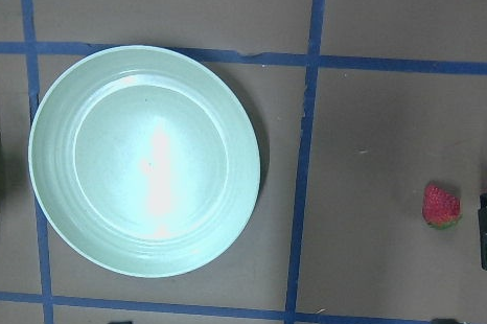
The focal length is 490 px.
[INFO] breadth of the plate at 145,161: 7.6 in.
